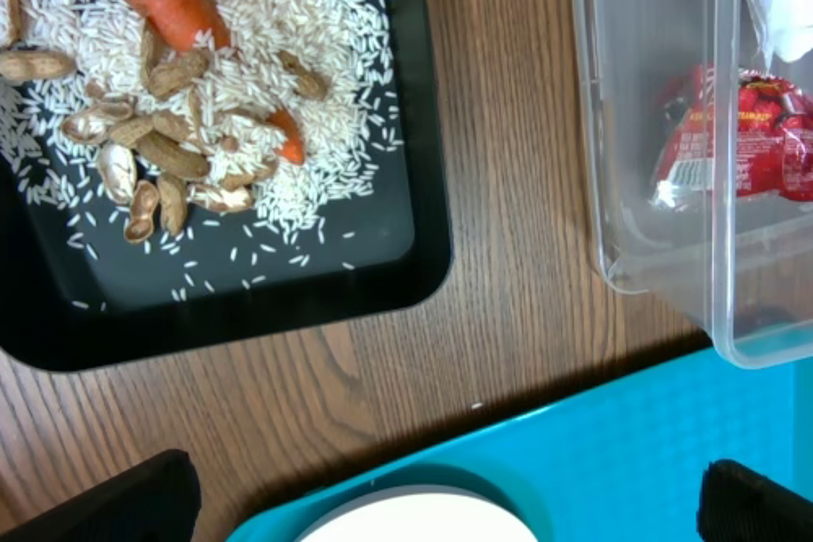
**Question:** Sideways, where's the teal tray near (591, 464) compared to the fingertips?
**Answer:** 0.092 m to the right

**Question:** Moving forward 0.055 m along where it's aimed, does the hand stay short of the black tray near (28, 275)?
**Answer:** yes

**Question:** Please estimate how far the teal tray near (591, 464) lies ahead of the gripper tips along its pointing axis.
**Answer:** 0.193 m

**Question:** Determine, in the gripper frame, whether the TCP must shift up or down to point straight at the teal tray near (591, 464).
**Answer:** down

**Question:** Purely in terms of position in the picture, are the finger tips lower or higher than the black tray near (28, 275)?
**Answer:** lower

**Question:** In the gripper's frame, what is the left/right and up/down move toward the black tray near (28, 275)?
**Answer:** 0.182 m to the left / 0.020 m down

